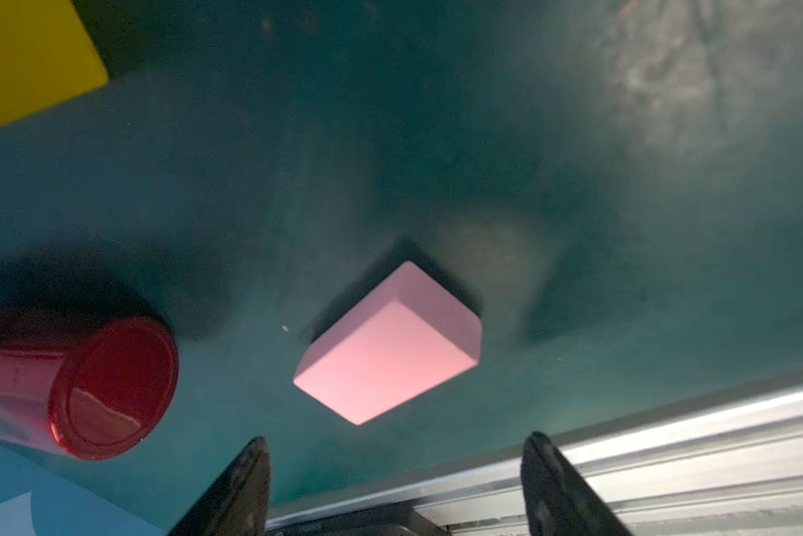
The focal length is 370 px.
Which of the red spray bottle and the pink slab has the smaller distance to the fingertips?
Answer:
the pink slab
